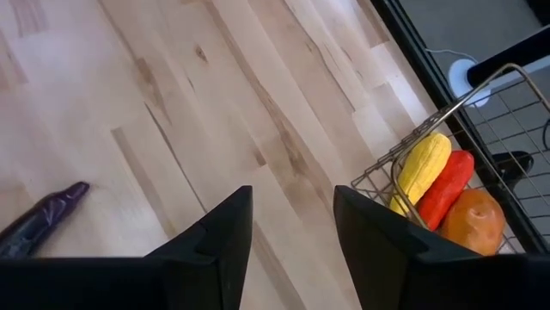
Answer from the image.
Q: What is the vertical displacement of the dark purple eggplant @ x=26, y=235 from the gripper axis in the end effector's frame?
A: Move 89mm down.
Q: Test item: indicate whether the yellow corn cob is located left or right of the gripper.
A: Right, I think.
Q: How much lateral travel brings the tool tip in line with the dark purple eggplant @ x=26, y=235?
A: For the dark purple eggplant @ x=26, y=235: 218mm to the left.
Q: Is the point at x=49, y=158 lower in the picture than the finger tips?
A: No.
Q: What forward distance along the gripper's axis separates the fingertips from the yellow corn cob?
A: 226mm in the pointing direction.
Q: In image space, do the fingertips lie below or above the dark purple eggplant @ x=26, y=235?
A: In the picture, the fingertips are above the dark purple eggplant @ x=26, y=235.
